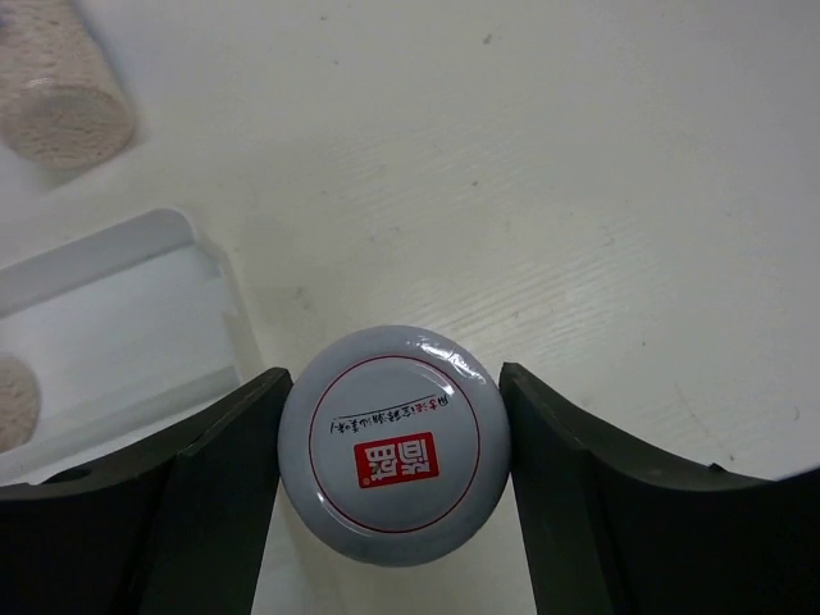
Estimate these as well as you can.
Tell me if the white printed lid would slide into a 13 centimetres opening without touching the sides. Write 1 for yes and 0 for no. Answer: 1
